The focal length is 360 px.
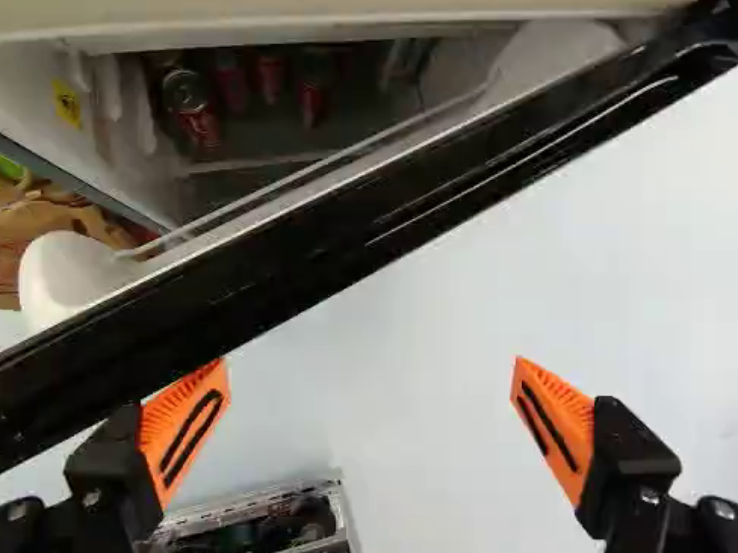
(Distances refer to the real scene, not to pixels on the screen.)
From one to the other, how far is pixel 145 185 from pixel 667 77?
0.475 m

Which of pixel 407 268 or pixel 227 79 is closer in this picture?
pixel 227 79

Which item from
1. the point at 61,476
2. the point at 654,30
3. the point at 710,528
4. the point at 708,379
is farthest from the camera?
the point at 708,379

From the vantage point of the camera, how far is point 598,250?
112.3cm

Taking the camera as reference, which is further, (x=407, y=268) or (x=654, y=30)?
(x=407, y=268)

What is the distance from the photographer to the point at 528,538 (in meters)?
1.000

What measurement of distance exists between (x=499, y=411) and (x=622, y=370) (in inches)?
17.06

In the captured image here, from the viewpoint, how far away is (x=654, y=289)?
115.3 cm

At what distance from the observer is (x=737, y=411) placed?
1185mm

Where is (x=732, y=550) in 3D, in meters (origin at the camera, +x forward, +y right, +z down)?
(0.086, 0.093, 0.070)

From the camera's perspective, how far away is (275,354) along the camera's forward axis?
90.0 centimetres

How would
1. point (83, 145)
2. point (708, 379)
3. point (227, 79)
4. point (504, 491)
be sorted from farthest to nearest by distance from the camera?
point (708, 379)
point (504, 491)
point (227, 79)
point (83, 145)

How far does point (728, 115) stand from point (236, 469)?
193.2 cm

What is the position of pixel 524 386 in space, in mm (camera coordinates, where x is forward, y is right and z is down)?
(164, 71, 50)

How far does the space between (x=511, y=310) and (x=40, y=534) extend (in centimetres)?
107.9

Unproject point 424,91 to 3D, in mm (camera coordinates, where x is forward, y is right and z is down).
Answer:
(553, 83, -278)

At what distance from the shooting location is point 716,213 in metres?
1.224

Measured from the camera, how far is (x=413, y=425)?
958 mm

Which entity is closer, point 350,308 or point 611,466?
point 611,466

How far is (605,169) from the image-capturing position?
1148 mm

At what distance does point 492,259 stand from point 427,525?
752mm

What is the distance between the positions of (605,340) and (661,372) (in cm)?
23.5

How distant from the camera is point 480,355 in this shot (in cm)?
101.6
